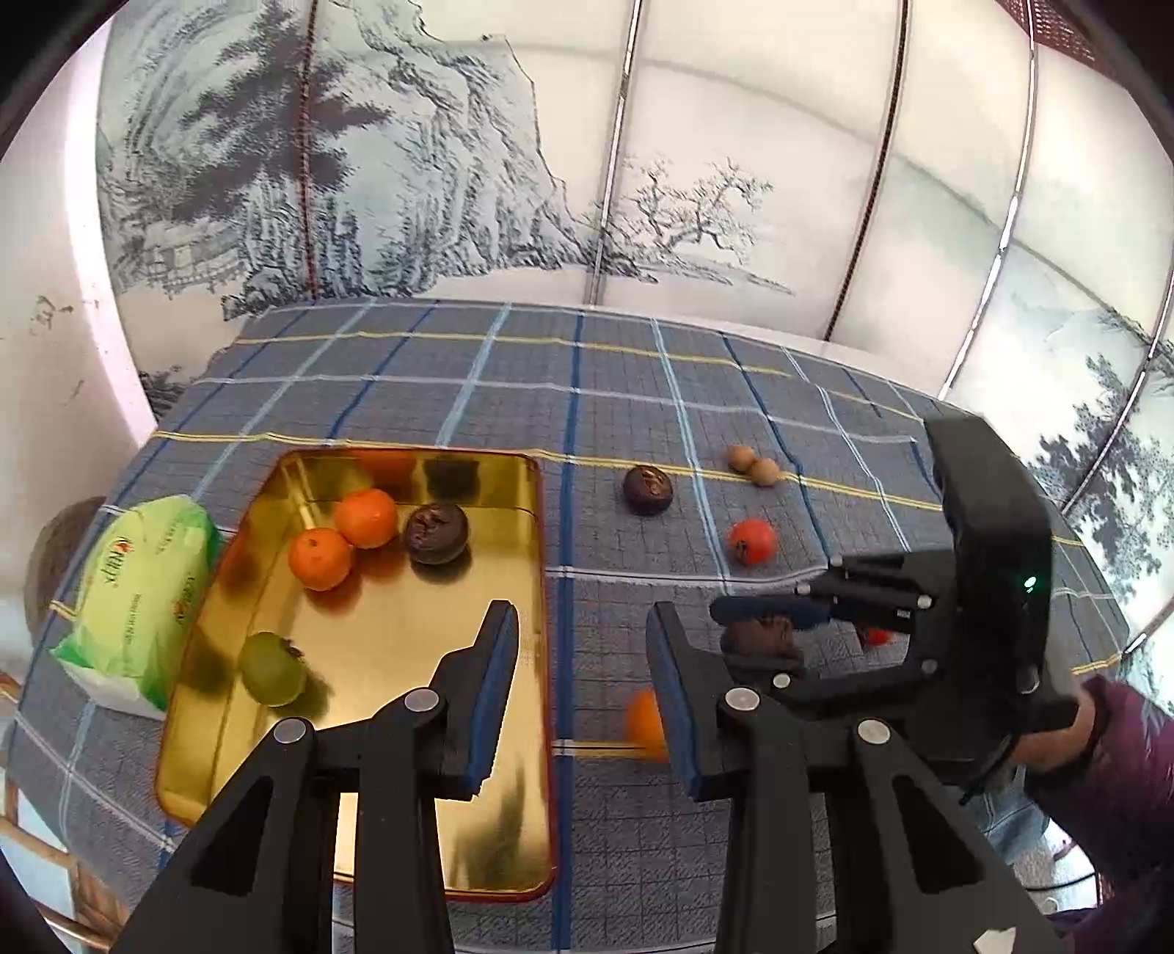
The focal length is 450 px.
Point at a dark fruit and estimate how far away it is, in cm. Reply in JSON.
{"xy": [437, 533], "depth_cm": 25.6}
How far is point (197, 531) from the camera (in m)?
0.206
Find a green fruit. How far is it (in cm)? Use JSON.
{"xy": [274, 668], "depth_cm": 17.1}
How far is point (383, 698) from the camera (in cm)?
20.1
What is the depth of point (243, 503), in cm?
27.7
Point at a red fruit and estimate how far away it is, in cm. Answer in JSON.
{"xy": [750, 540], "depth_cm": 28.4}
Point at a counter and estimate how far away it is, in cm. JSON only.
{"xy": [624, 382], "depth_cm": 46.2}
